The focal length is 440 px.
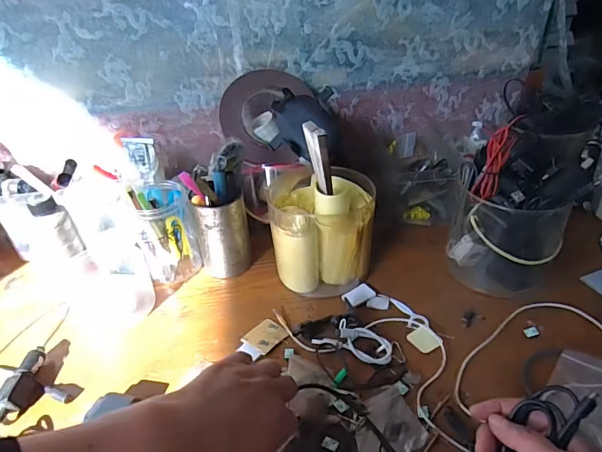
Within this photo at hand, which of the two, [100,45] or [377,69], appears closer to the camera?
[100,45]

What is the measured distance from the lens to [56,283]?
57.8 centimetres

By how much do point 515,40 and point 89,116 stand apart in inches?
25.23

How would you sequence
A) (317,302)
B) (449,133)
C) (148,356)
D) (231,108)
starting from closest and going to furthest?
(148,356) < (317,302) < (231,108) < (449,133)

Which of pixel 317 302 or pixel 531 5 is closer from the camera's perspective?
pixel 317 302

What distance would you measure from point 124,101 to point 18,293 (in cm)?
29.5

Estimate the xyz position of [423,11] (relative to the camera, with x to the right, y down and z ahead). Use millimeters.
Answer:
(173, -304, 615)

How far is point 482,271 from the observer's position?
538 mm

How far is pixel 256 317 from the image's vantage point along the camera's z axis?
0.520 metres

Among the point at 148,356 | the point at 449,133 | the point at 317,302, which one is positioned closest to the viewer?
the point at 148,356

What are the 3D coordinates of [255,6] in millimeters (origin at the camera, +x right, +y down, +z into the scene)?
(-60, -294, 583)

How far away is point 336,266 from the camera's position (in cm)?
53.8

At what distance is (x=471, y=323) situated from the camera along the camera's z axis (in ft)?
1.605

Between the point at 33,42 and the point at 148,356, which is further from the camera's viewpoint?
the point at 33,42

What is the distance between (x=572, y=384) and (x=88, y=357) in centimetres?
49.5

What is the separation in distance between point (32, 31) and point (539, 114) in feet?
2.248

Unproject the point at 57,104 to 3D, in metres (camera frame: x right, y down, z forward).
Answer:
(-0.341, -0.170, 0.612)

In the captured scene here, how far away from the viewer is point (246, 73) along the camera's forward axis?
2.009 ft

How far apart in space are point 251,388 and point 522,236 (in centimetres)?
35.8

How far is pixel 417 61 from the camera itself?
0.650 m

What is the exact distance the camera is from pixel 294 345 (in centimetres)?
48.0

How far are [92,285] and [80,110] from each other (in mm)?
248

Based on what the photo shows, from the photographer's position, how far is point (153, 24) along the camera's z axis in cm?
57.8
